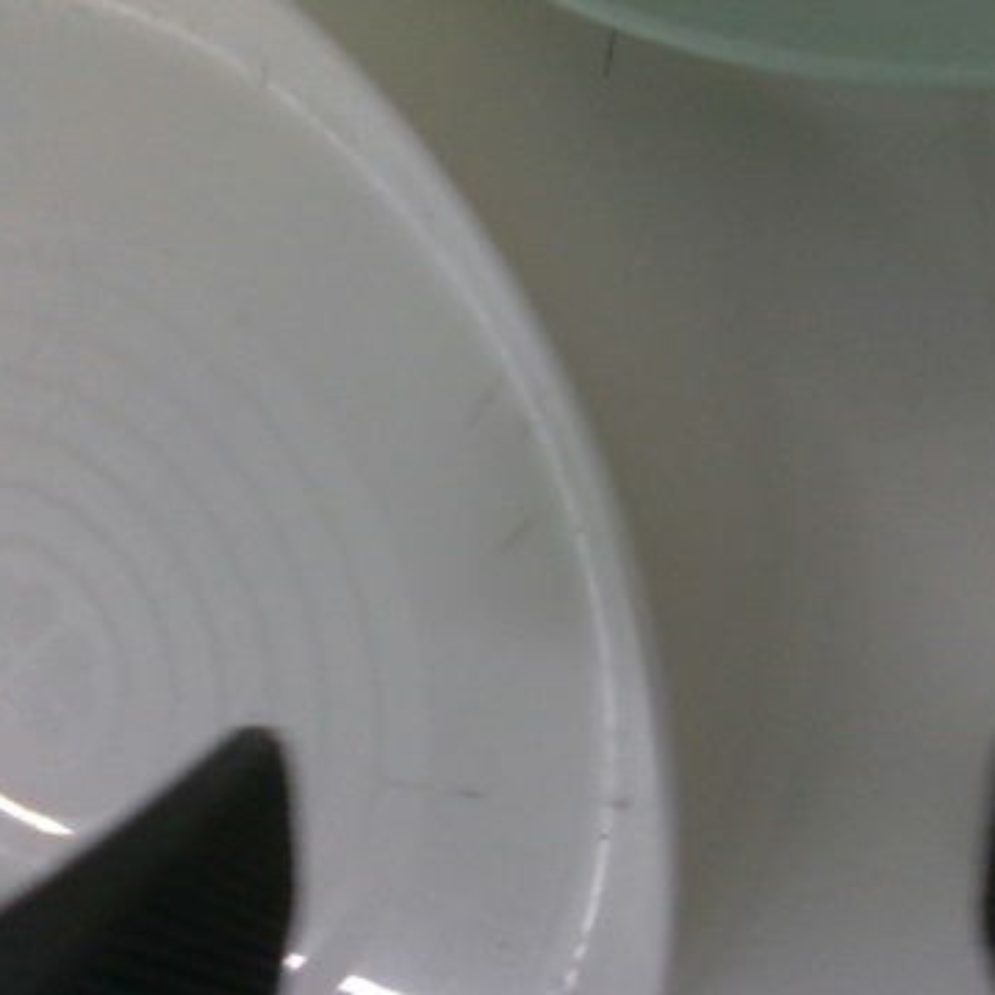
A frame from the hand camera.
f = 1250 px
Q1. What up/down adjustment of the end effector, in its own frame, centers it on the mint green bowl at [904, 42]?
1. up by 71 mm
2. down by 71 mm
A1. 1

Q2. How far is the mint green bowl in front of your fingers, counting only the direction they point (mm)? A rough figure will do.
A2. 13 mm.

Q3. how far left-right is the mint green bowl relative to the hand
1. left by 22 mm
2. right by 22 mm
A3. 2

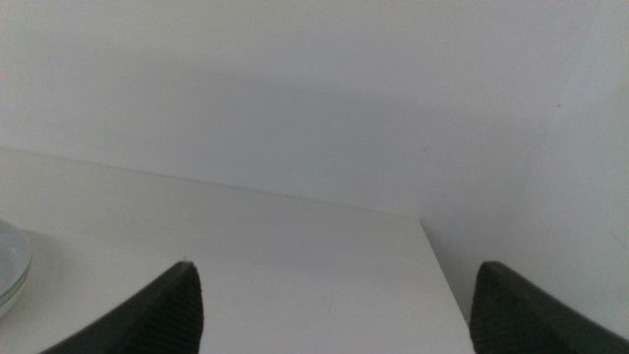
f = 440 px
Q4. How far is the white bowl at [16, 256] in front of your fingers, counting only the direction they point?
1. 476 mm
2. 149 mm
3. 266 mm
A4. 3

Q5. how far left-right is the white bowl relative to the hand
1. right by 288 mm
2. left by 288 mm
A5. 2

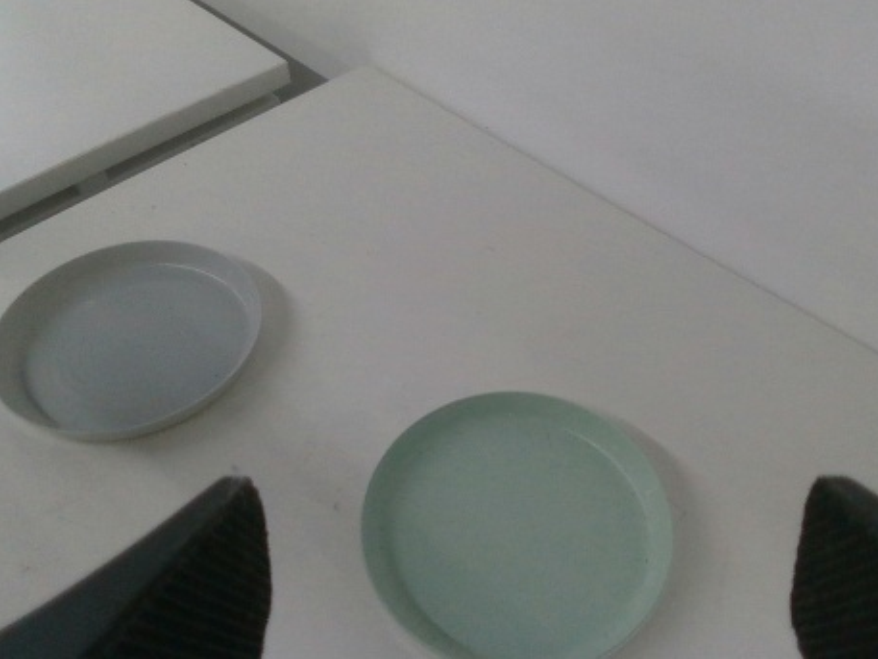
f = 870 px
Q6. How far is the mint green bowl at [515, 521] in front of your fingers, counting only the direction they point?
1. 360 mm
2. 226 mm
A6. 1

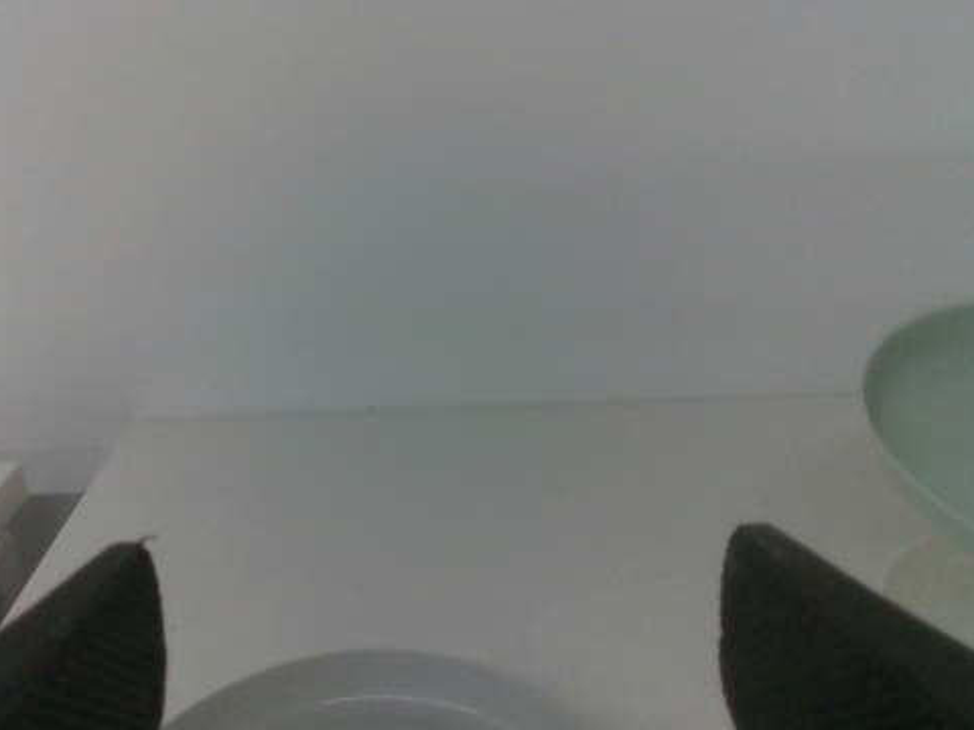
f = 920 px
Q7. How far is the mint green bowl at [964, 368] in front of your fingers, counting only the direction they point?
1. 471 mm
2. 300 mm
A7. 2

